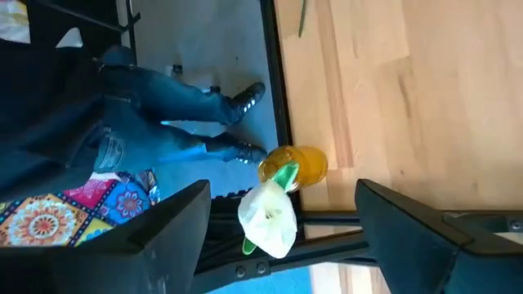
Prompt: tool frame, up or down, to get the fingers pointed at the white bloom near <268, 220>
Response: Down

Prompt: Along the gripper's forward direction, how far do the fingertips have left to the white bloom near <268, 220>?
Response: 2.7 centimeters

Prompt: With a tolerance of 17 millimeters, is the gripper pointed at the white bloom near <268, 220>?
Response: No

